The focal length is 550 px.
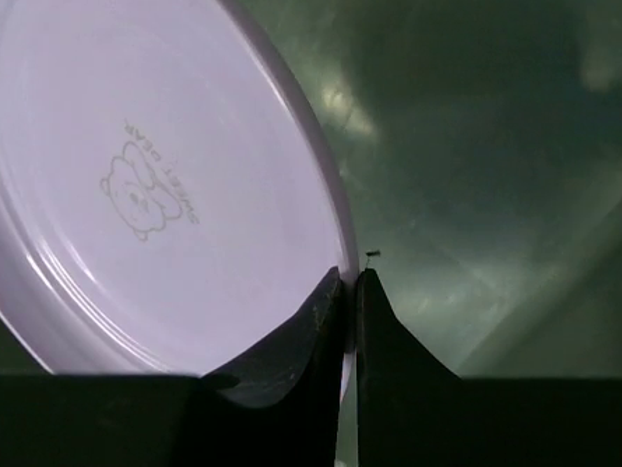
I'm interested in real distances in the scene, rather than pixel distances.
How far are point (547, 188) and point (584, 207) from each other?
21mm

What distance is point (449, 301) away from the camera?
33.2 centimetres

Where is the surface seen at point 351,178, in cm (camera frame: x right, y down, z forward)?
(2.6, -3.5, 34.2)

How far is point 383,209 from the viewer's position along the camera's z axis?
13.28 inches

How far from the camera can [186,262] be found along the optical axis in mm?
203

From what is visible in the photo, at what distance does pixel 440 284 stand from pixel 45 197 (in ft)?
0.709

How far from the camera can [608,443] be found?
3.0 cm

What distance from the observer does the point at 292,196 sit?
0.494 feet

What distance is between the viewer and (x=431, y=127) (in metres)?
0.301

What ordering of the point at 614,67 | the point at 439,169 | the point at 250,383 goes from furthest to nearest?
the point at 439,169
the point at 614,67
the point at 250,383

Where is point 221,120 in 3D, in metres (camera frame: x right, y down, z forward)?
(-0.024, -0.031, 0.154)

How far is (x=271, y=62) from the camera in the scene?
0.123 meters

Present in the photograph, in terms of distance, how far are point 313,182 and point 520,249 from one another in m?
0.196

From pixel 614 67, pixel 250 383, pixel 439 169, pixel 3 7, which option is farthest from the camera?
pixel 439 169

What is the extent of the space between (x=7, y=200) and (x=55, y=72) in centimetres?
7.7

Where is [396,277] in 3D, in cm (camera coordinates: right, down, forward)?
(5.5, 2.8, 34.9)

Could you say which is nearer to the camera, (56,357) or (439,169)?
(56,357)

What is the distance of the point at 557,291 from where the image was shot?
0.287 meters

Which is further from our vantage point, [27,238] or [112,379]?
[27,238]

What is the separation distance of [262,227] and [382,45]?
0.177 m

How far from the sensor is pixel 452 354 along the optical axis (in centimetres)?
34.4

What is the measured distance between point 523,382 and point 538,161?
0.267 meters

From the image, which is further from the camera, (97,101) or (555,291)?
(555,291)
